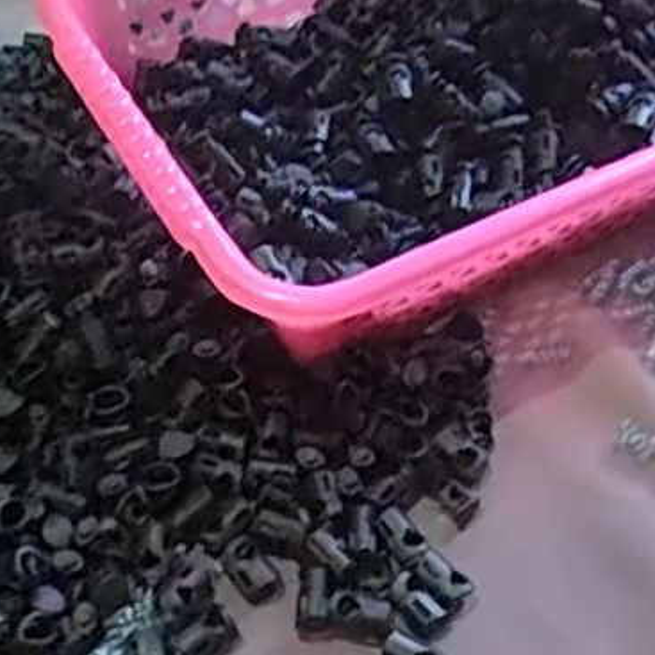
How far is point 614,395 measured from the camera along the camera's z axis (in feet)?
1.358

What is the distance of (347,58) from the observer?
1.600 ft

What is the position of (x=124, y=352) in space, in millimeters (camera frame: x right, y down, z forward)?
(-74, 9, 396)

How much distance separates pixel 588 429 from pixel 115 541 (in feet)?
0.578

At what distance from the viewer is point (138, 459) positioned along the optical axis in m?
0.380

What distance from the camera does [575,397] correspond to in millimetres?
415

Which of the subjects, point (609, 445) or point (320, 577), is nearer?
point (320, 577)

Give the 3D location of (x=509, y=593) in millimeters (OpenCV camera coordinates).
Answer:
(61, 89, 361)

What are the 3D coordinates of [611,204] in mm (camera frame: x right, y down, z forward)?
(109, -47, 422)

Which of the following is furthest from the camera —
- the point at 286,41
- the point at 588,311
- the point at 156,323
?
the point at 286,41

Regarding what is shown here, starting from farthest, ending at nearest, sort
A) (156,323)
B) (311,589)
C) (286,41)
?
(286,41), (156,323), (311,589)

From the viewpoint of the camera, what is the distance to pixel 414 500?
1.252ft

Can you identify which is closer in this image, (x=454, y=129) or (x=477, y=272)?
(x=477, y=272)

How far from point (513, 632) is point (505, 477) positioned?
0.058 m

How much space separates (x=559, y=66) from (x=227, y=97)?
0.144 metres

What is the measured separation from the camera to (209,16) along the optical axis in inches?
19.19

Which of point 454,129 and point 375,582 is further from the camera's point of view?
point 454,129

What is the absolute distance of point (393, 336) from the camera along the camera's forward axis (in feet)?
1.358

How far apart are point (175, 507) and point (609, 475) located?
155mm

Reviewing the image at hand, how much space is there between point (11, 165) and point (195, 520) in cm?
16.0

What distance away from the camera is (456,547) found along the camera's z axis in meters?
0.372

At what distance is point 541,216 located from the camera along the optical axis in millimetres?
408

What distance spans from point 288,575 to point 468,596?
60 millimetres
